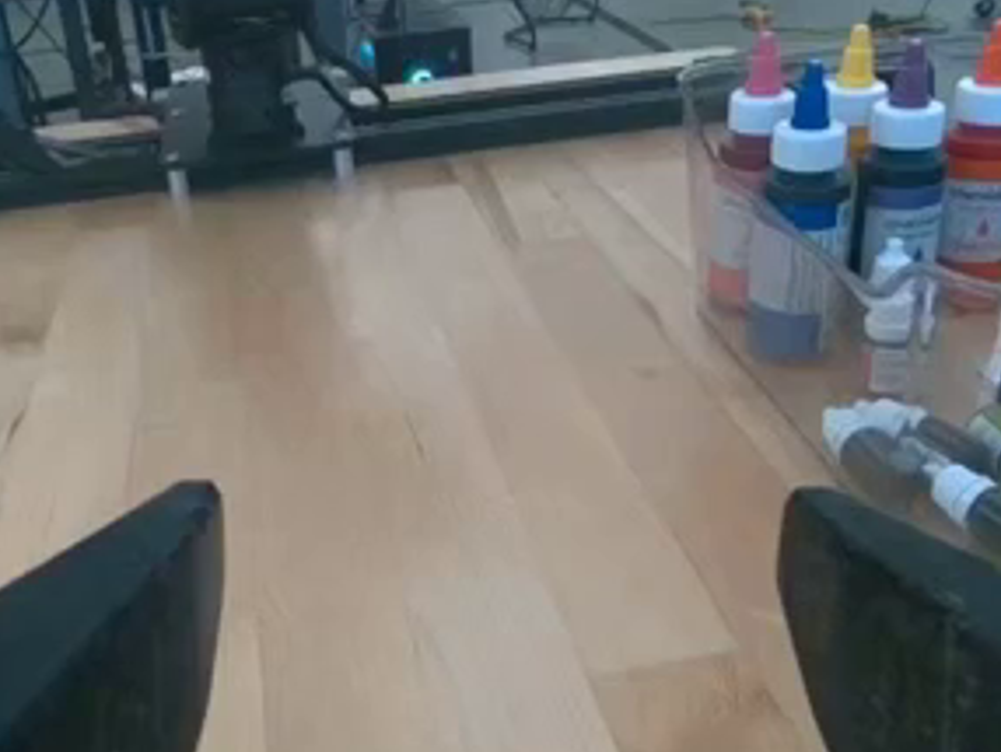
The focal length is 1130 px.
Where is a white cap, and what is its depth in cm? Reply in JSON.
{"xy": [988, 106], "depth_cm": 44.7}
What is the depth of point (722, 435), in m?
0.42
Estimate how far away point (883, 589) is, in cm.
8.8
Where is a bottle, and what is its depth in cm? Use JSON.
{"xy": [789, 285], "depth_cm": 44.6}
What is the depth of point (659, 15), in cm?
329.1
